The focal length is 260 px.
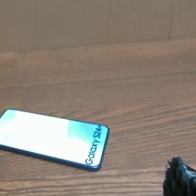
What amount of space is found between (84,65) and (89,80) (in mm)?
61

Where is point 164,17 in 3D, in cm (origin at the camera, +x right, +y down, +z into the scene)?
(15.1, -18.7, 63.3)

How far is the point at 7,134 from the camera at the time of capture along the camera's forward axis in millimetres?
344

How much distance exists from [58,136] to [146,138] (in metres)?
0.116

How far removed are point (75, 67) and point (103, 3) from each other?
0.552 feet

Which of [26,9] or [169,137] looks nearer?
[169,137]

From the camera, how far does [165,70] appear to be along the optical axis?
52.4 cm

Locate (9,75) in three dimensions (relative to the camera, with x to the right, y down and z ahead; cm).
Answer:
(-17.5, -4.3, 49.4)

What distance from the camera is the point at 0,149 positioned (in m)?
0.331

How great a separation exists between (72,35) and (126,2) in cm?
13.9

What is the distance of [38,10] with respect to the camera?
0.556m

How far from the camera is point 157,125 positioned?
38.9 cm

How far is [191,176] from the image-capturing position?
8.9 cm

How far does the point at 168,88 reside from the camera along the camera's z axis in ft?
1.548

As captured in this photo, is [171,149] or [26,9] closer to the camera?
[171,149]

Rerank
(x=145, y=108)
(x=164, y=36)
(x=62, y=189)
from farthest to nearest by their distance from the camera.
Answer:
(x=164, y=36)
(x=145, y=108)
(x=62, y=189)

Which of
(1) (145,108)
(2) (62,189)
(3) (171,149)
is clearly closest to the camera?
(2) (62,189)

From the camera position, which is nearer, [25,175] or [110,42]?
[25,175]

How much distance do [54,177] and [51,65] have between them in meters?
0.287

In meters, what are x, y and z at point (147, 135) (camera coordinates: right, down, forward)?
(0.063, 0.049, 0.371)

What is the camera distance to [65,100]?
1.417 feet

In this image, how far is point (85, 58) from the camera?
1.851 ft

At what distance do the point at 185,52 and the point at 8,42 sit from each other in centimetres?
39.1
